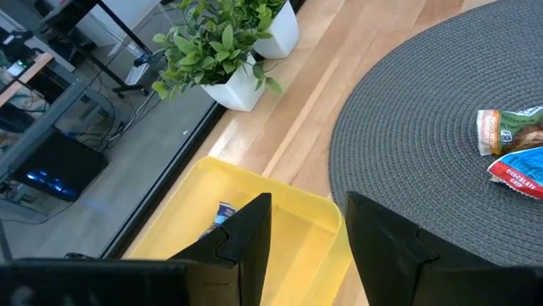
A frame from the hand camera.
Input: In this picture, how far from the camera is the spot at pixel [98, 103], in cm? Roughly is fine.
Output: The depth is 274 centimeters.
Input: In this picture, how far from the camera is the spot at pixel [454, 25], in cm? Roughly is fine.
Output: The depth is 33 centimeters.
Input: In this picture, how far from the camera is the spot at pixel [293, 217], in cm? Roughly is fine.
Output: The depth is 29 centimeters.
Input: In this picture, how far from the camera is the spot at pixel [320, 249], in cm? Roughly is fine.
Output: The depth is 26 centimeters.
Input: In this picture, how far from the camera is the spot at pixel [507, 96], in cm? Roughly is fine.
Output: The depth is 25 centimeters.
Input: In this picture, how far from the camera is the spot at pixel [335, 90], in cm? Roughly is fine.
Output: The depth is 37 centimeters.
